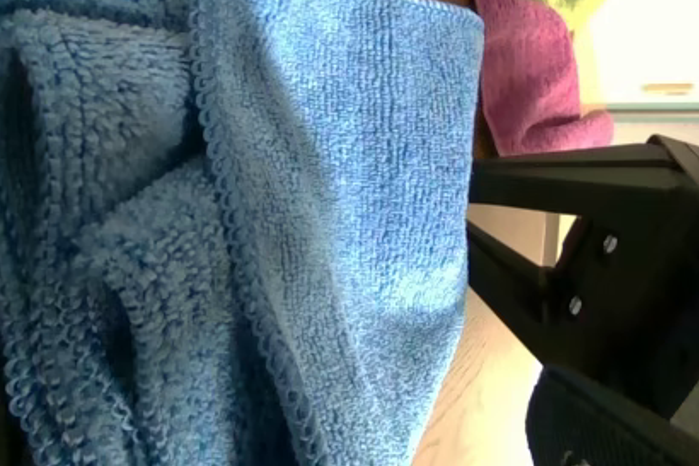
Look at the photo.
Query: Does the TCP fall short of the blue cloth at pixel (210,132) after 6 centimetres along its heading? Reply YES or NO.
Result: NO
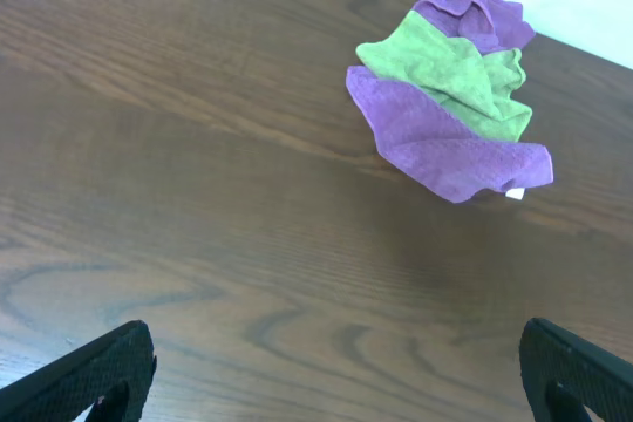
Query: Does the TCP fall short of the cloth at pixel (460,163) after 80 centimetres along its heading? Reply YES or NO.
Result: NO
